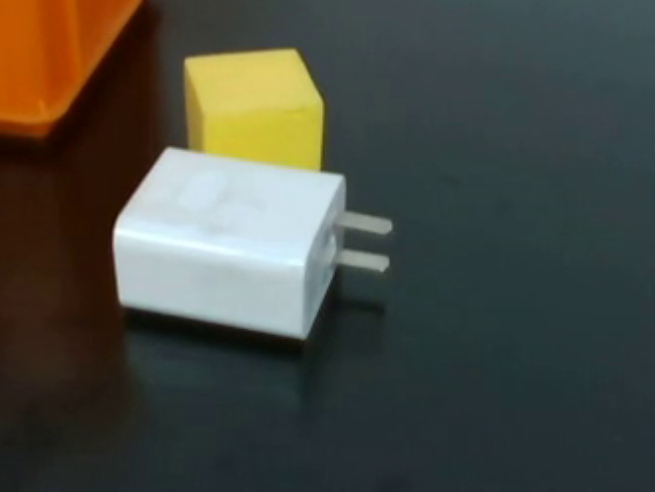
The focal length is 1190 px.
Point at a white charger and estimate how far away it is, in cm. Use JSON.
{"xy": [231, 243], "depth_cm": 31.8}
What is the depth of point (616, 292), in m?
0.356
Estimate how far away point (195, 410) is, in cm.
30.6
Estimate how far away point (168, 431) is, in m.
0.300
